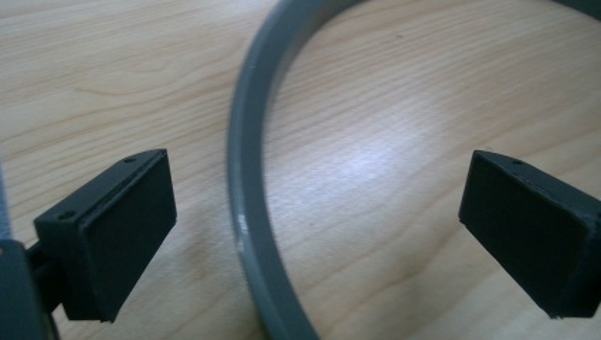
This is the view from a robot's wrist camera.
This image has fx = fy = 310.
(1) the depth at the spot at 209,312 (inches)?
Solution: roughly 4.1 in
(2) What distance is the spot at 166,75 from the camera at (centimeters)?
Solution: roughly 13.7 cm
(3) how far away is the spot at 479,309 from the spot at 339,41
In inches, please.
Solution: roughly 5.1 in
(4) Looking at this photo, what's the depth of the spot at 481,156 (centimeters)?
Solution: roughly 8.1 cm
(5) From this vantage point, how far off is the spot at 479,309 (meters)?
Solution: roughly 0.110 m
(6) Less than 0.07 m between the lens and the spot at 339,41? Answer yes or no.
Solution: no
